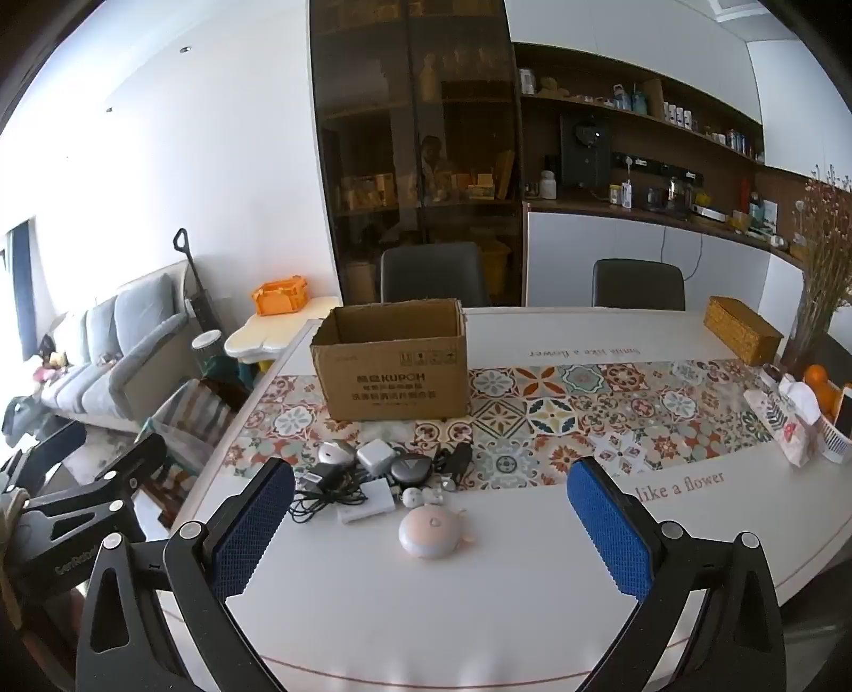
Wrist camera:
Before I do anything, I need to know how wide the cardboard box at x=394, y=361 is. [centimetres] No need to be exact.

about 23 centimetres

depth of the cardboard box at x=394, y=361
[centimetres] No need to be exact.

about 48 centimetres

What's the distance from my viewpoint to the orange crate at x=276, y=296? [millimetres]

about 1622 millimetres

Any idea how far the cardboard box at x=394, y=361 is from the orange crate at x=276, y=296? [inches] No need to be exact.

about 57 inches

